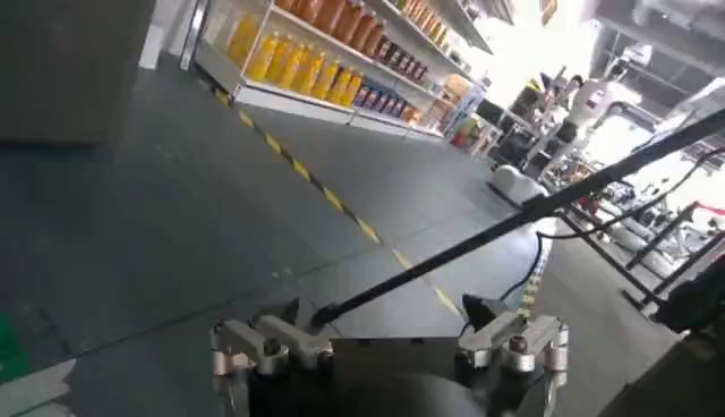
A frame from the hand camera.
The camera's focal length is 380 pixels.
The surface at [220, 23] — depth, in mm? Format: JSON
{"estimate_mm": 1793}

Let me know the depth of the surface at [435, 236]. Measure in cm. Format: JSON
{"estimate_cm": 170.7}

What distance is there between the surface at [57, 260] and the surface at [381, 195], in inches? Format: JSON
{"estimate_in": 51.6}

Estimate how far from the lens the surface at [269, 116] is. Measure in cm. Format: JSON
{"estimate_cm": 181.0}

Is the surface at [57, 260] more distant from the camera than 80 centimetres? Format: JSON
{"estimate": false}

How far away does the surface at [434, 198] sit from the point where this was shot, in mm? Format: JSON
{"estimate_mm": 2250}

